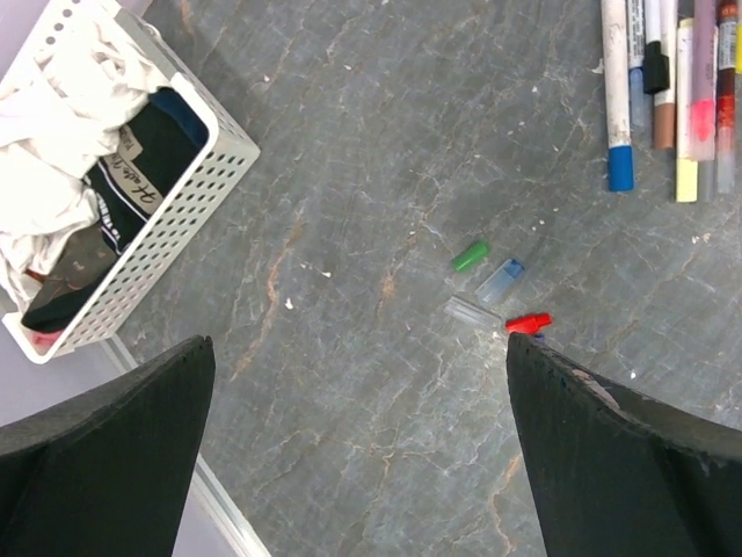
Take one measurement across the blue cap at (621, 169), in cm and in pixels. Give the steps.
Physical size ≈ 3.1 cm
Edges: (621, 146), (621, 190)
Size in the image = 190 - 146 = 44 px
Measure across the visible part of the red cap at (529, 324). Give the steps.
Physical size ≈ 3.4 cm
Edges: (507, 330), (551, 319)
Size in the image = √((551 - 507)² + (330 - 319)²) = 45 px
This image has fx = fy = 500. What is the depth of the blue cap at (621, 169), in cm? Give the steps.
Distance from the camera = focal length × physical size / size in the image = 500 × 3.1 / 44 = 35.2 cm
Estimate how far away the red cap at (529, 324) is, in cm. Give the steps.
Distance from the camera = focal length × physical size / size in the image = 500 × 3.4 / 45 = 37.8 cm
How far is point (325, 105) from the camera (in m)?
0.436
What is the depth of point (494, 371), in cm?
40.4
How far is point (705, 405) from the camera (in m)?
0.356
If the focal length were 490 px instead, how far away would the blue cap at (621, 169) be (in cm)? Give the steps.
Distance from the camera = focal length × physical size / size in the image = 490 × 3.1 / 44 = 34.5 cm
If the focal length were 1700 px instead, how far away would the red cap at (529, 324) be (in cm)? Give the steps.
Distance from the camera = focal length × physical size / size in the image = 1700 × 3.4 / 45 = 128.4 cm
